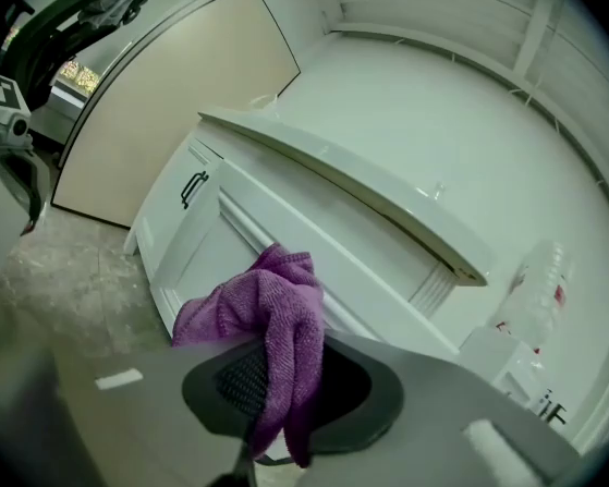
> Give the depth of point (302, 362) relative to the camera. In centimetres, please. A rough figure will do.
7 cm
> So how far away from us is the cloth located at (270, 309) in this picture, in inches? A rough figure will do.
3 in
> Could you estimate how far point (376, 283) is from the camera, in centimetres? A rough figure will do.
11 cm
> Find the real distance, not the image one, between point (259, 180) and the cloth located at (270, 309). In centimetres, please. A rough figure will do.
35 cm
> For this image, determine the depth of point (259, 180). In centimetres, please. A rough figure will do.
37 cm
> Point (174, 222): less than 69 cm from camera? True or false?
True
